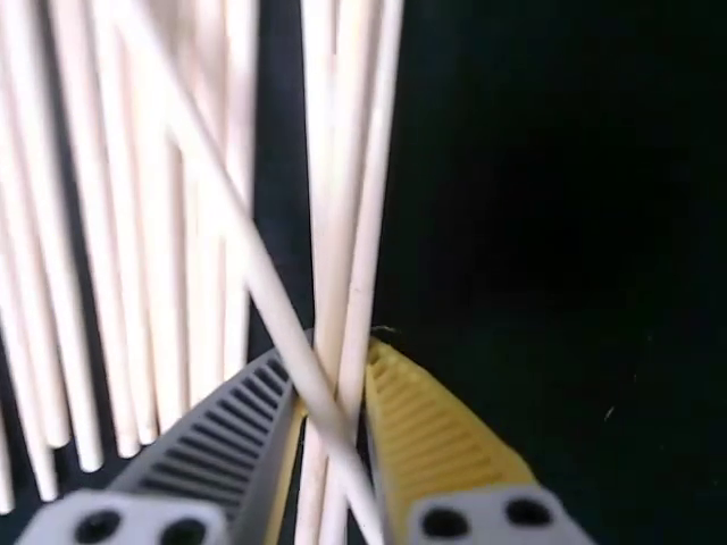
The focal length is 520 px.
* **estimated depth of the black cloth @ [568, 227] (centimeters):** 11.1
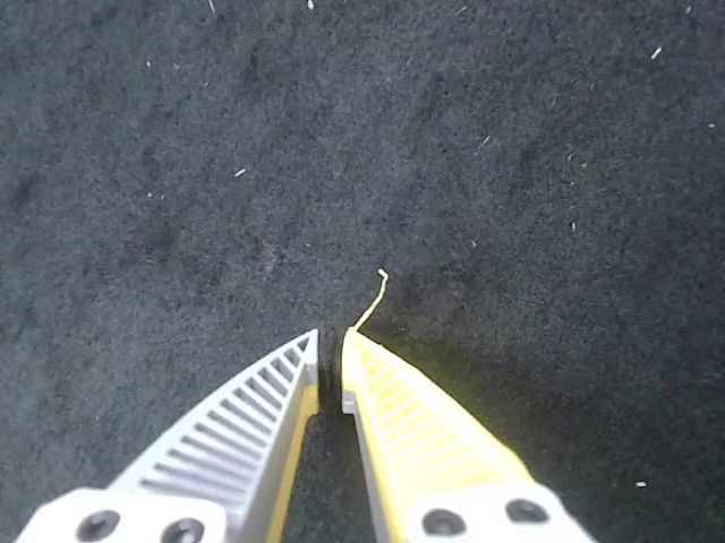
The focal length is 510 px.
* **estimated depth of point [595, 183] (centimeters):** 13.7
